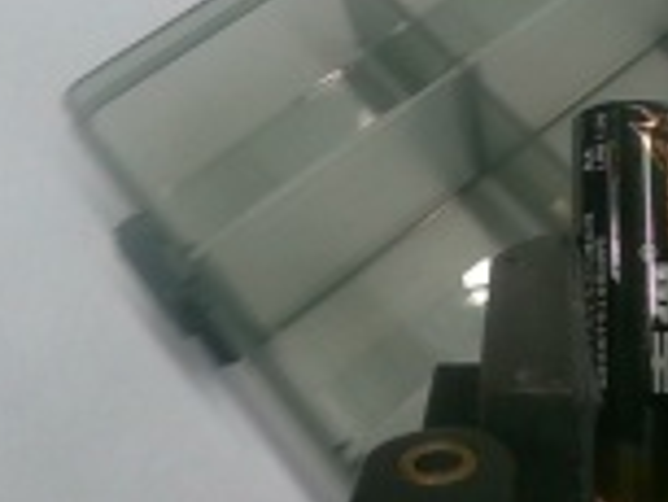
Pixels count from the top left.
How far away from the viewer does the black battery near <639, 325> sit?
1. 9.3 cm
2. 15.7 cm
1
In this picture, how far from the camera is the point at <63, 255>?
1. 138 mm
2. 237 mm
2
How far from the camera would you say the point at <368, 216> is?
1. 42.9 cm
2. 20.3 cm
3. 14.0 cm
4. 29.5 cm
2
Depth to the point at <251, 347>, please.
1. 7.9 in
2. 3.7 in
1
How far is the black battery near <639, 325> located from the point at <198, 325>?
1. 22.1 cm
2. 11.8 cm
2
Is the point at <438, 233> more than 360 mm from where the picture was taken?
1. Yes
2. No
2
